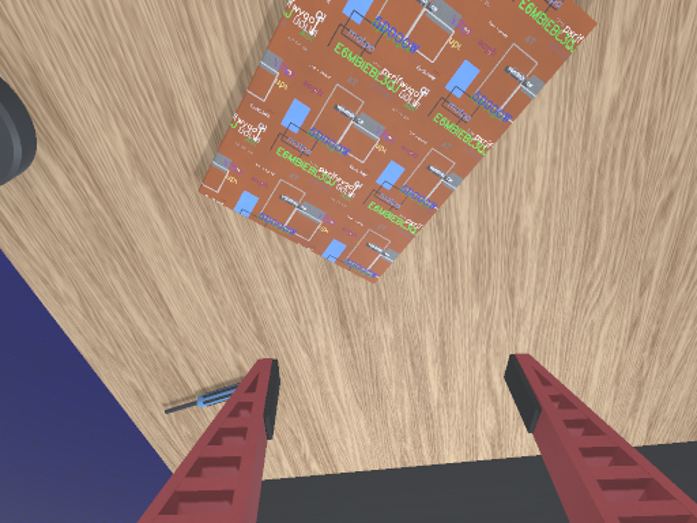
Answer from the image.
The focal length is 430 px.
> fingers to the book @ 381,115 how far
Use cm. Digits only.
19.2
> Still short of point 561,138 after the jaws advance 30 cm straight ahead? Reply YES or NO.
NO.
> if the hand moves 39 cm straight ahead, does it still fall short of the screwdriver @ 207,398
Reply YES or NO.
NO.
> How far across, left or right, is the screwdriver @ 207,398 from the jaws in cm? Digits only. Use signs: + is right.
-15.5
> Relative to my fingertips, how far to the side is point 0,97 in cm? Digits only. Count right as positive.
-22.9
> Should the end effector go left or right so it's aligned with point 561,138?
right
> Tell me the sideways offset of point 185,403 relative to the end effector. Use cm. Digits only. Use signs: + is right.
-18.2
